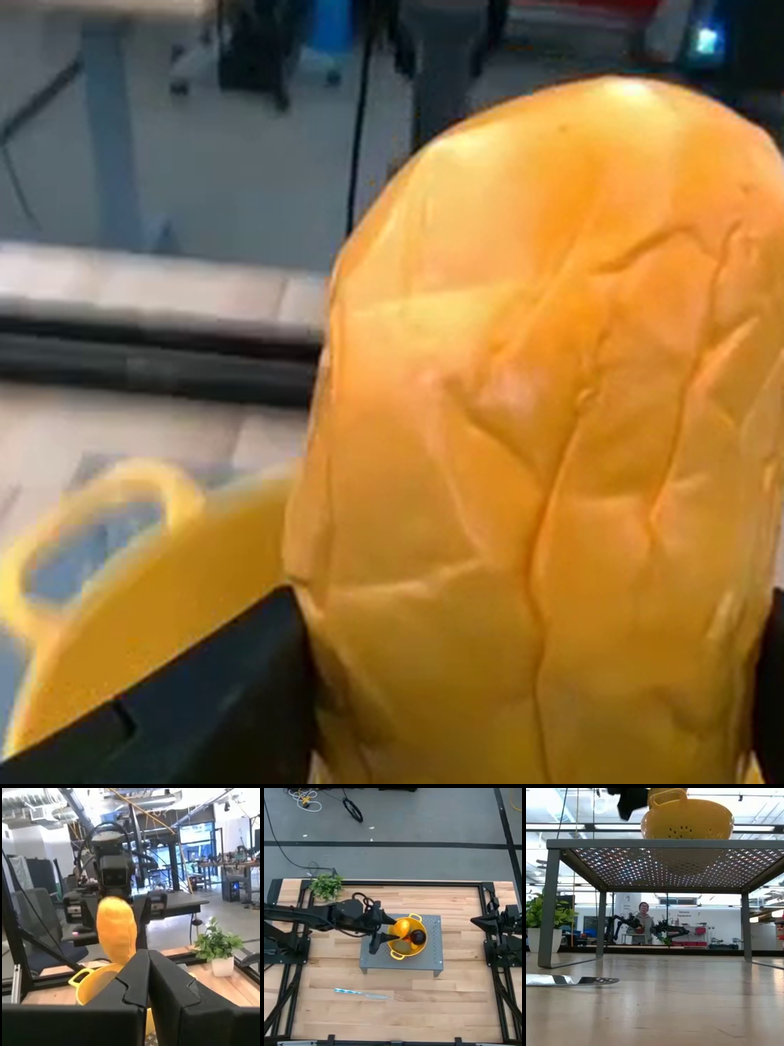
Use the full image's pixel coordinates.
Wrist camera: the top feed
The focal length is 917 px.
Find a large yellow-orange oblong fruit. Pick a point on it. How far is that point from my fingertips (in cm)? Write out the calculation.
Where the fingertips would meet: pixel (535, 636), depth: about 11.0 cm
Large yellow-orange oblong fruit: pixel (559, 497), depth: about 8.3 cm
Forward = object depth - fingertip depth = 8.3 - 11.0 = -2.7 cm
Right of the fingertips: about 0.0 cm
Down from the fingertips: about -1.7 cm
Distance = sqrt(forward^2 + right^2 + down^2) = sqrt((-2.7)^2 + 0.0^2 + (-1.7)^2) = 3.2 cm
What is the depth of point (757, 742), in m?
0.099
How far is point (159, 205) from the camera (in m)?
2.652
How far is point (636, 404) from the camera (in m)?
0.083
